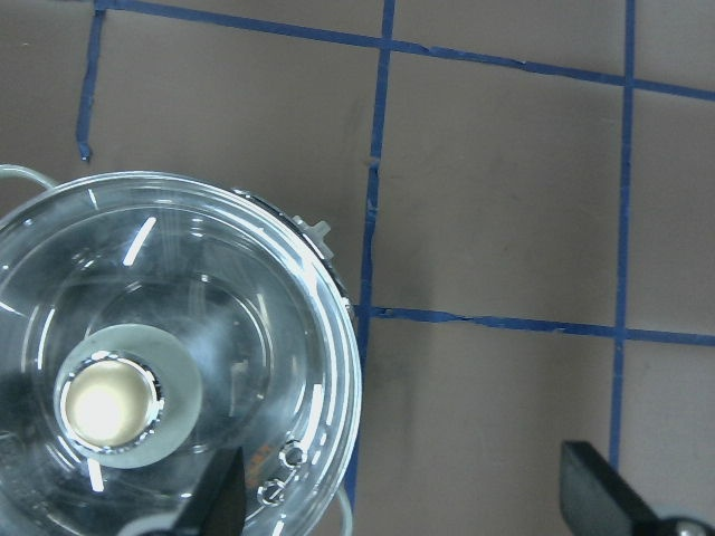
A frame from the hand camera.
### What left-right shift would put the TCP in line with the lid? Round it.
About 14 centimeters to the left.

### Along the direction of approach, how far does the lid lie ahead of the tips? Round it.
Looks like 22 centimeters.

